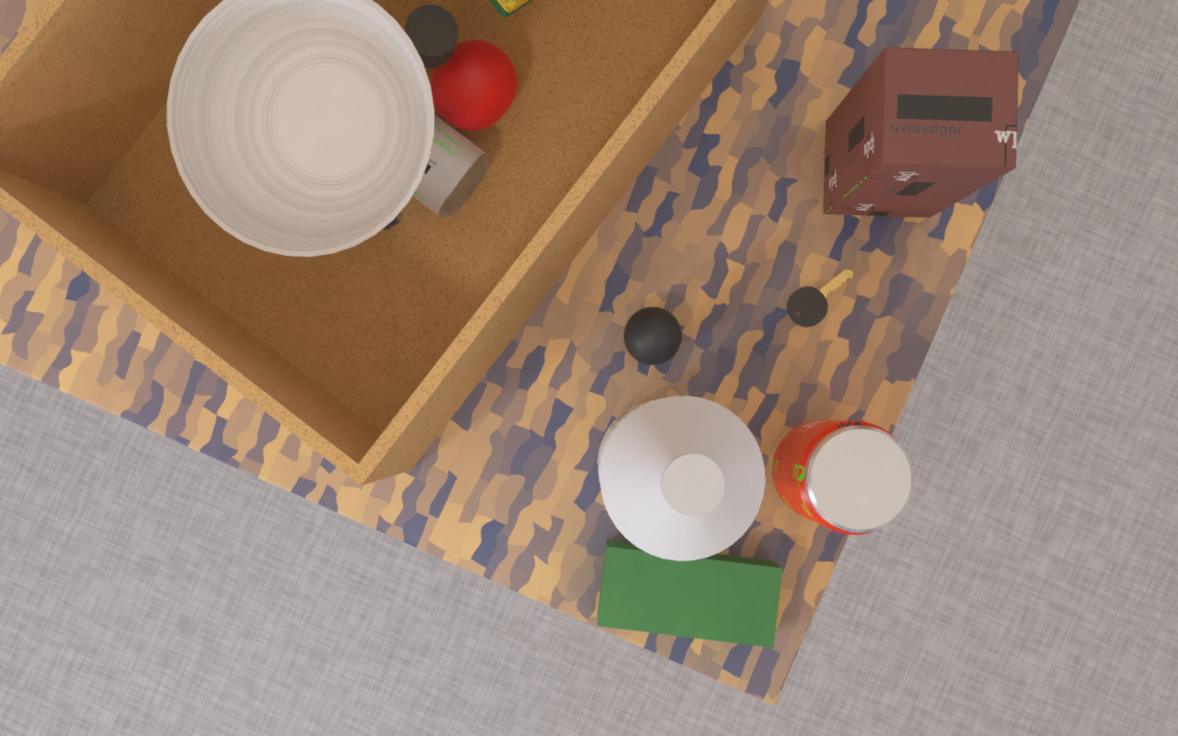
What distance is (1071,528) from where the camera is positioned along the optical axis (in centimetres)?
166.6

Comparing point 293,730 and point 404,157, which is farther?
point 293,730

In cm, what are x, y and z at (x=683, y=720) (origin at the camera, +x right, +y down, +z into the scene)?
(10.8, 40.3, 165.9)

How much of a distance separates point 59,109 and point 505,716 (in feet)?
3.224

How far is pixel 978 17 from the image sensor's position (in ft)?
3.338

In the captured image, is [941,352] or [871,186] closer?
[871,186]

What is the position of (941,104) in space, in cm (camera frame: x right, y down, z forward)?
(19.6, -14.7, 80.8)

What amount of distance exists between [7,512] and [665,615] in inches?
39.81

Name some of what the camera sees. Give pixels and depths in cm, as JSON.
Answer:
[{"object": "bottle", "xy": [681, 477], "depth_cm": 69.7}, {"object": "bowl", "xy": [300, 121], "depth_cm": 87.4}]

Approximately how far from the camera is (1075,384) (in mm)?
1671

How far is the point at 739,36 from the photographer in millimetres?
971

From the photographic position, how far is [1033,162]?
5.510ft

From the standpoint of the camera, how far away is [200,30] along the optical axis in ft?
2.686

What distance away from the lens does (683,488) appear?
696 millimetres

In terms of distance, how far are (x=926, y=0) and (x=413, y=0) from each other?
0.359 m

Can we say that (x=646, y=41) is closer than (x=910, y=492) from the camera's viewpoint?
No

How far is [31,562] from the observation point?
166.5 cm

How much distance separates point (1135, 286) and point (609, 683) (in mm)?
757
